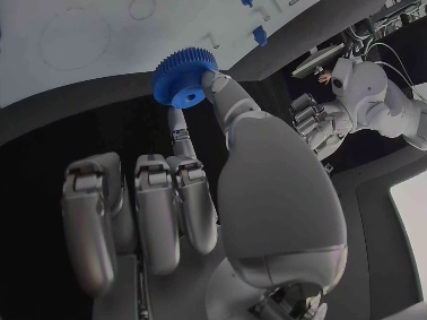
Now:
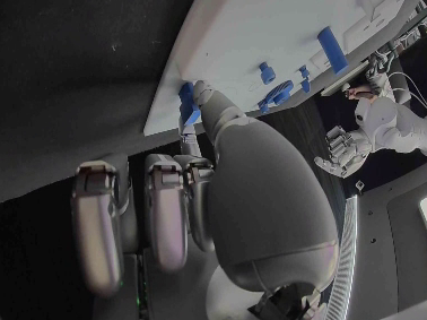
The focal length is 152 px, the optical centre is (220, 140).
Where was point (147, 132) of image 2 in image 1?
[6, 102]
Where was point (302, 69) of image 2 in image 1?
out of view
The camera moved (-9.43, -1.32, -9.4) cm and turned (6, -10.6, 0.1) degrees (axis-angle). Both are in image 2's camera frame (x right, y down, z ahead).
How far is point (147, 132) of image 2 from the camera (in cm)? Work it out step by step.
Match in image 1: (6, 102)
Lens distortion: too large to triangulate
Depth by eye: about 18.4 cm
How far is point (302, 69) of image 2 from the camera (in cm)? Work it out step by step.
Match in image 1: out of view, so can't triangulate
Depth by eye: about 22.3 cm
